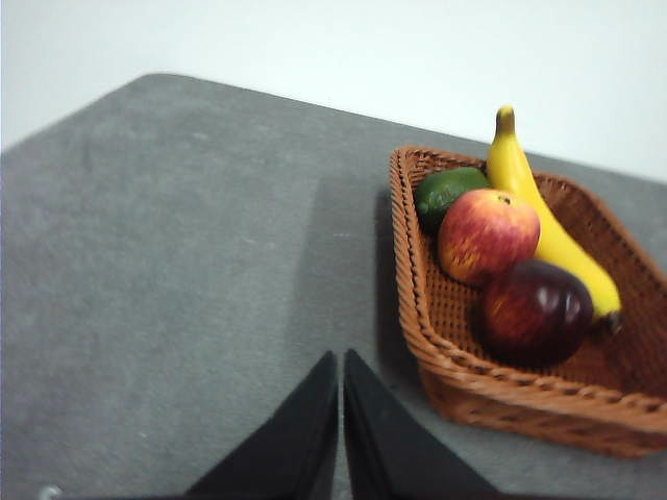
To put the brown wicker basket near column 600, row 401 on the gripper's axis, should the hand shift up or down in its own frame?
In the gripper's own frame, pointing straight at the brown wicker basket near column 600, row 401 requires the gripper to move down.
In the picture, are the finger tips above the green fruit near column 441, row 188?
No.
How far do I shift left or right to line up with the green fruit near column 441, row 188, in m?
Roughly 0.082 metres to the right for the green fruit near column 441, row 188.
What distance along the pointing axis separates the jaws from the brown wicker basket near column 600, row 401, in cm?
7.2 centimetres from the fingertips.
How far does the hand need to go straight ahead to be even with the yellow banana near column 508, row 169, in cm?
Something like 30.2 centimetres.
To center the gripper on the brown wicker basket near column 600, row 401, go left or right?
Right, no doubt.
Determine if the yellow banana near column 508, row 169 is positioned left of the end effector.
no
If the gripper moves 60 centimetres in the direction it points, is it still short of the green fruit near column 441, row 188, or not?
no
